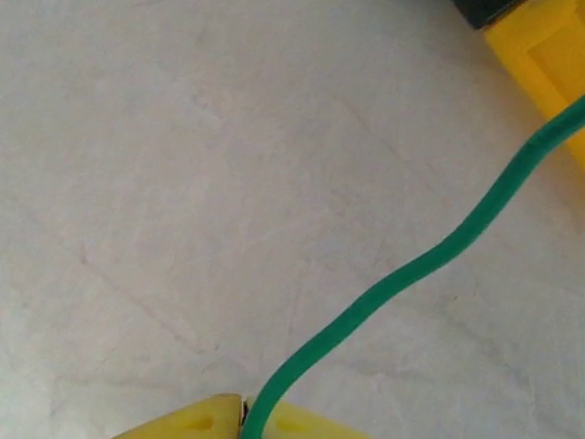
(1) For this image, determine the depth of the spot at column 145, row 203. (in millimetres)
Solution: 220 mm.
(2) How far off is the spot at column 250, row 324 from whoever took this picture (millimetres)?
Solution: 227 mm.
(3) Would you say the spot at column 523, row 409 or the spot at column 13, row 185 is farther from the camera?
Solution: The spot at column 523, row 409.
